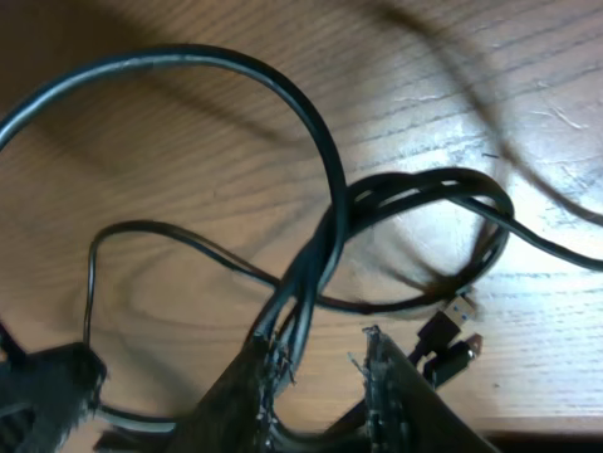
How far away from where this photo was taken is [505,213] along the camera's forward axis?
17.3cm

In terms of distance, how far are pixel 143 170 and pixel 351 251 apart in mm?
128

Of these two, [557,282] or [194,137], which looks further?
[194,137]

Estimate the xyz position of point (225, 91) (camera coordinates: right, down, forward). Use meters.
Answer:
(-0.036, -0.064, 0.192)

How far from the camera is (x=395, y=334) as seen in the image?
24.1 centimetres

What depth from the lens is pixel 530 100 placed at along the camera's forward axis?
0.150m

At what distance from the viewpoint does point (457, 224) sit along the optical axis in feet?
0.618

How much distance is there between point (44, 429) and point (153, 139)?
14.8cm

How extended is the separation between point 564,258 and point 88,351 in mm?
196

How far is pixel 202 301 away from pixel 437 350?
0.532 ft

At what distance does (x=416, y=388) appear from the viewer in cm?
6.7

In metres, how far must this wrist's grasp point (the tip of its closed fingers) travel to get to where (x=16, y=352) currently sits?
0.098

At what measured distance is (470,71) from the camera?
0.498 ft

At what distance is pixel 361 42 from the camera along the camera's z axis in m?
0.160

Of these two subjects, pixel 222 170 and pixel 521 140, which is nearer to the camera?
pixel 521 140

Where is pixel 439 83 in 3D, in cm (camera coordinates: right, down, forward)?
(5.4, -5.6, 15.8)

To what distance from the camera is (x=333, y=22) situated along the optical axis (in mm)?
159

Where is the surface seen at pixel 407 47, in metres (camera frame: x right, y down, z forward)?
(0.041, -0.069, 0.155)

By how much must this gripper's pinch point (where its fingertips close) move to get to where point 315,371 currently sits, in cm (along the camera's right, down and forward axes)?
(0.9, 6.9, 19.5)

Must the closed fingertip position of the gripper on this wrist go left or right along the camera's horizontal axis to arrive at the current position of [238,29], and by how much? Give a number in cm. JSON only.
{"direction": "left", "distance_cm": 2.9}

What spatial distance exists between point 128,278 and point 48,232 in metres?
0.071

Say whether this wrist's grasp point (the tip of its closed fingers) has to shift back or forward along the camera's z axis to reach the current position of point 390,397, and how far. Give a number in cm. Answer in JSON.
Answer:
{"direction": "back", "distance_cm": 2.6}

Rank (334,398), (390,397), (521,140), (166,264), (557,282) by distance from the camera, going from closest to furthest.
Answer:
1. (390,397)
2. (521,140)
3. (557,282)
4. (166,264)
5. (334,398)

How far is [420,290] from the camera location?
217 mm

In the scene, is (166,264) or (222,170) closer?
(222,170)

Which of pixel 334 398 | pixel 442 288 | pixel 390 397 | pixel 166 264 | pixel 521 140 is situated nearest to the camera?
pixel 390 397
